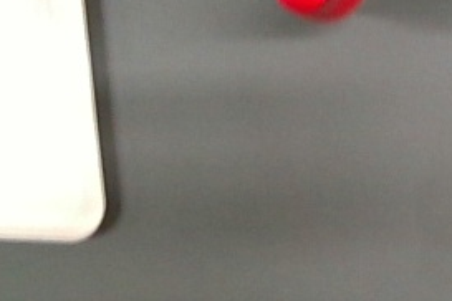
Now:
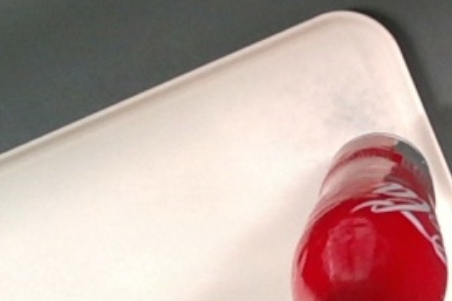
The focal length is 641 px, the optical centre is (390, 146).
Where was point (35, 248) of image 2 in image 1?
out of view
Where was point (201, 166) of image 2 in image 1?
out of view
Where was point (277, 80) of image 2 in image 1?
out of view
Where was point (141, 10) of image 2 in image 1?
out of view
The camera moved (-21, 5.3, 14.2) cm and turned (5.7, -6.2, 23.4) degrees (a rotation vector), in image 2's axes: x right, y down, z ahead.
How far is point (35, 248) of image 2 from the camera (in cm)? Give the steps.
In image 1: out of view, so can't triangulate
Depth ≈ 39.4 cm
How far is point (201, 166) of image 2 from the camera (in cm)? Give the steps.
In image 1: out of view, so can't triangulate
Depth ≈ 38.0 cm
